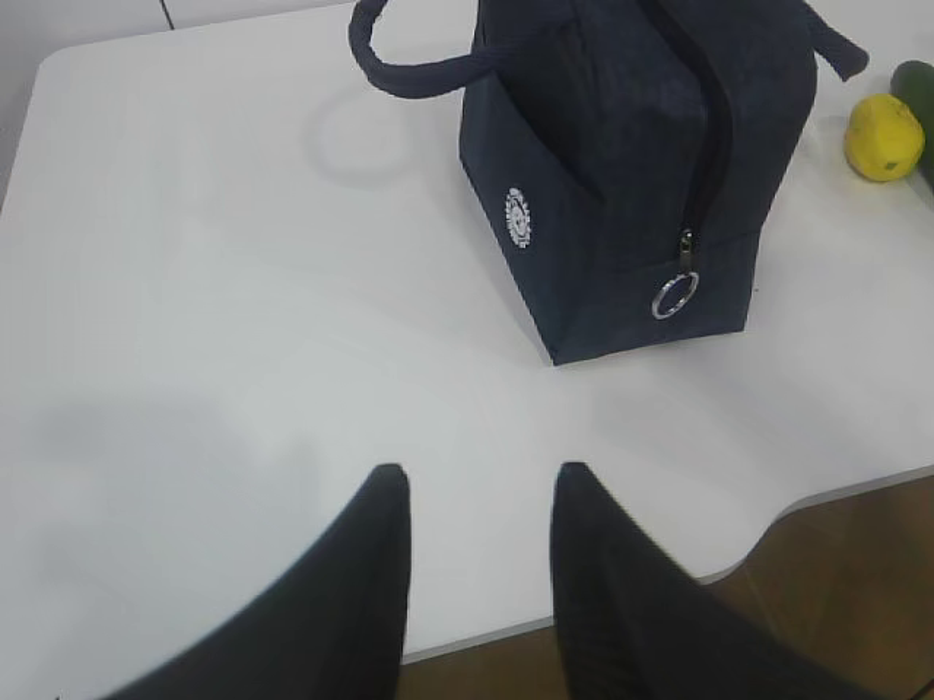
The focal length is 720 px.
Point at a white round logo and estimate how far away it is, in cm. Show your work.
Location: (517, 207)
Endpoints: (518, 188), (518, 245)
Apparent size = 245 − 188 = 57 px
Actual size ≈ 3.4 cm
Depth = focal length × actual size / apparent size = 720 × 3.4 / 57 = 42.9 cm
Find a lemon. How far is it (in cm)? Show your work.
Location: (883, 134)
Endpoints: (854, 111), (911, 168)
Apparent size = √((911 − 854)² + (168 − 111)²) = 81 px
Actual size ≈ 5.7 cm
Depth = focal length × actual size / apparent size = 720 × 5.7 / 81 = 50.7 cm
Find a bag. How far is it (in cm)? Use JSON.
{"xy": [631, 130], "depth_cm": 29.9}
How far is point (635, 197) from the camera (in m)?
0.320
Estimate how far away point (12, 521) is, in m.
0.368
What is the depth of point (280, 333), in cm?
43.9
